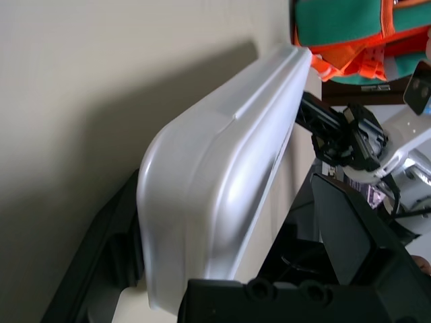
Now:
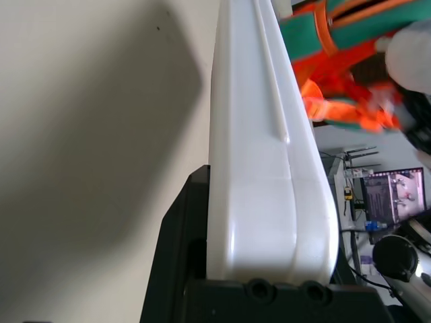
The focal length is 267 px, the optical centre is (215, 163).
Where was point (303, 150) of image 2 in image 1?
moved
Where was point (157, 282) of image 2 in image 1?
on the gripper
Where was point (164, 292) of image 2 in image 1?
on the gripper
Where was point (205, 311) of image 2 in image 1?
on the gripper
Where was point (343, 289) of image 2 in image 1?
on the gripper
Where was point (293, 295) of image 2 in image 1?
on the gripper
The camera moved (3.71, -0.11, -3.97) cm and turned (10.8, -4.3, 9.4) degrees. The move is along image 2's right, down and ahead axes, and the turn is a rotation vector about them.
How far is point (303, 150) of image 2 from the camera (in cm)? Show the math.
In image 1: it moved, so can't triangulate
Depth ≈ 8.3 cm
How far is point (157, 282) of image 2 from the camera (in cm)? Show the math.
In image 1: it moves with the camera, so can't triangulate
Depth ≈ 7.1 cm
